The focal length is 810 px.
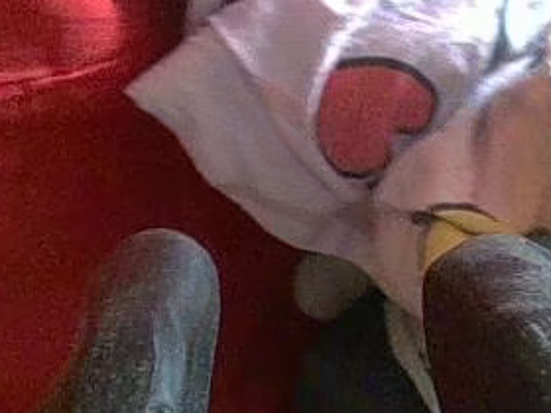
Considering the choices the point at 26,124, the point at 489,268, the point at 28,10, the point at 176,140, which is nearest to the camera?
the point at 489,268

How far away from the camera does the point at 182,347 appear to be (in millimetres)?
76

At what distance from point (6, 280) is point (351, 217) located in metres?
0.183

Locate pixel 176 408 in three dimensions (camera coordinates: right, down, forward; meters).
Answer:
(-0.009, 0.017, 0.067)

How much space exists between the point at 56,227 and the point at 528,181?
229 mm

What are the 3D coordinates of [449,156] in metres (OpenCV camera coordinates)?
(0.077, -0.023, 0.358)

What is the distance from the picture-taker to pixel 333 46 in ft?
1.161

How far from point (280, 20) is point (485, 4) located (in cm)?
9.3

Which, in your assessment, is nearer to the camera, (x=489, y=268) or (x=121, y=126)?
(x=489, y=268)

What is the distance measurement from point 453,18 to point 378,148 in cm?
6.9

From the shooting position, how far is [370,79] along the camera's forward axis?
0.365 m

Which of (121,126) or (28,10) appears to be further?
(121,126)

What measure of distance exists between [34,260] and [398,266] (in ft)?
0.603

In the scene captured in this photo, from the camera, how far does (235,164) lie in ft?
1.277

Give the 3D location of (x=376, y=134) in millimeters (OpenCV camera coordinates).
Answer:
(47, -34, 382)

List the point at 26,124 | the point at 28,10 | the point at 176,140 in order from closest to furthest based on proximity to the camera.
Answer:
1. the point at 28,10
2. the point at 26,124
3. the point at 176,140

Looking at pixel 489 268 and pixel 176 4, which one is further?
pixel 176 4

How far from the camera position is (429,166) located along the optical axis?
367 millimetres

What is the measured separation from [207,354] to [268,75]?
28.4 centimetres

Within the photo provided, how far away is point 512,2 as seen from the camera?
0.366m

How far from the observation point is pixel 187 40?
363mm

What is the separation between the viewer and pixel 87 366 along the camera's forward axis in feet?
0.230

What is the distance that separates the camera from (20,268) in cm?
40.2
